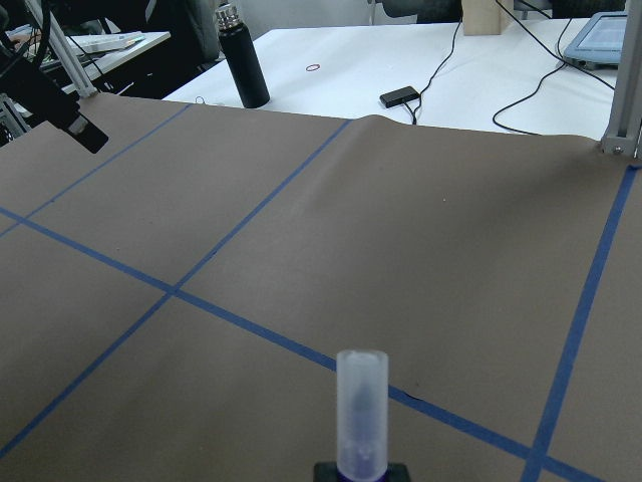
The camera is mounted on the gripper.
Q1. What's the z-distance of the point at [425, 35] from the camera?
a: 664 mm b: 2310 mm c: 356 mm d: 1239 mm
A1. d

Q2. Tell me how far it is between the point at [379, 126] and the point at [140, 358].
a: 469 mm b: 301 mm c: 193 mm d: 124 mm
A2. a

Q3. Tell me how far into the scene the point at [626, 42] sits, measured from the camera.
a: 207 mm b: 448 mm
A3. b

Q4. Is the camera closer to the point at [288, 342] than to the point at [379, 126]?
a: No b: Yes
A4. b

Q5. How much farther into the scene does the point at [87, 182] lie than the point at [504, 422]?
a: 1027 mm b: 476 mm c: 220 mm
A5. b

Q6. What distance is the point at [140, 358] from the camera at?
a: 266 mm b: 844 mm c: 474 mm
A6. c

